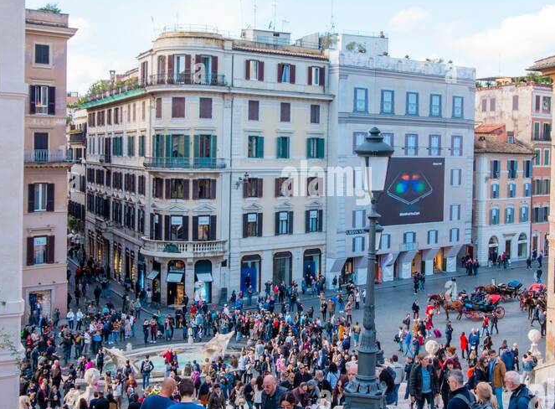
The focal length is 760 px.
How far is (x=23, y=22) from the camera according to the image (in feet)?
40.7

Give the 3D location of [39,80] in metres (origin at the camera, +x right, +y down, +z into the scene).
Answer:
(-10.45, -5.44, 34.51)

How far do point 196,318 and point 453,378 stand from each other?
25.8 meters

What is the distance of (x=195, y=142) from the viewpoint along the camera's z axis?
4209cm

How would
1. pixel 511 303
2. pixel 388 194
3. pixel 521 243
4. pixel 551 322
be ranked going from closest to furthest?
pixel 551 322 → pixel 511 303 → pixel 388 194 → pixel 521 243

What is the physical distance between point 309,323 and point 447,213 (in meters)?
23.1

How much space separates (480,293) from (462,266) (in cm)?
1480

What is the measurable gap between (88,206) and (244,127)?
20795 millimetres

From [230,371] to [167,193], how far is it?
69.0 feet

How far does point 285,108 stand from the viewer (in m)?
45.4

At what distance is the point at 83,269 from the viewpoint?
46.7 meters

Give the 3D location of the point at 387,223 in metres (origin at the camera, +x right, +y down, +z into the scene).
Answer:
(7.14, 1.22, 48.75)

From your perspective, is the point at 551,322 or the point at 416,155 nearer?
the point at 551,322

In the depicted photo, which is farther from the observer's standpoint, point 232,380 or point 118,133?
point 118,133

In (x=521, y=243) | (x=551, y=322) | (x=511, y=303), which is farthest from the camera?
(x=521, y=243)

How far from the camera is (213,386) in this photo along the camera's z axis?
1804 cm

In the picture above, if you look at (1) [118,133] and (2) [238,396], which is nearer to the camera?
(2) [238,396]

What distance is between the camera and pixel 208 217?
138 ft

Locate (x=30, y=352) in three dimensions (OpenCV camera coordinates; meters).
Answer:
(-8.34, 5.01, 26.28)

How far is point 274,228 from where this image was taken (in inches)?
1764

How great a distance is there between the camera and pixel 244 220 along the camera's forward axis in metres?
43.3

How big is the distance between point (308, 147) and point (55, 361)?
26.8 m

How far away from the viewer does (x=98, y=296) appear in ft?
135
